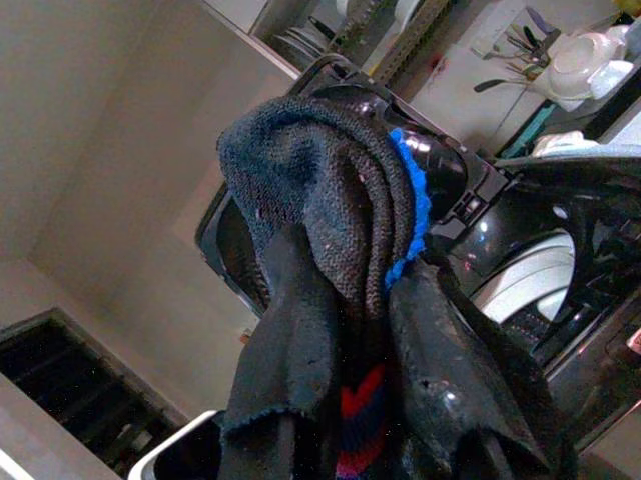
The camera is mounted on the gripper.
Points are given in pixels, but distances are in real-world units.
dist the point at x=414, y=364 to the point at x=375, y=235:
3 centimetres
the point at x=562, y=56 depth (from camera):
108 centimetres
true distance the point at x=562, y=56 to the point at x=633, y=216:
93 centimetres
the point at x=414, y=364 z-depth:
6 centimetres
